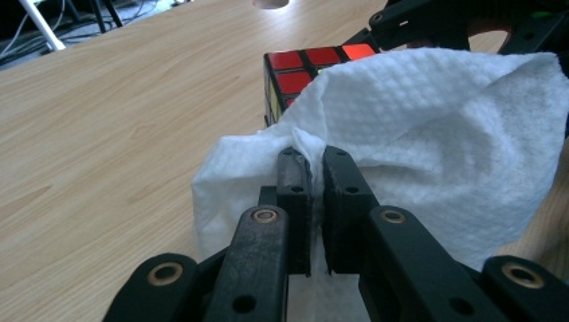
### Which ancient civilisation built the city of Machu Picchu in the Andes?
Machu Picchu was built by the Inca civilisation.

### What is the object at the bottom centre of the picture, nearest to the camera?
A black robotic gripper.

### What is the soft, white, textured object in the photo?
It is a white wipe or cloth.

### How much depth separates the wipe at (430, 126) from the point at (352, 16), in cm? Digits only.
26.0

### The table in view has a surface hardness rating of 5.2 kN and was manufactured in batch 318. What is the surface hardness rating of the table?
5.2 kN.

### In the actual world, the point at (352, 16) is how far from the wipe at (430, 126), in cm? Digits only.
31.1

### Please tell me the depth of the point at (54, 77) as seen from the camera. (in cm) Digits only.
29.3

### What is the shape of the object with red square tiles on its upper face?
It is shaped like a cube.

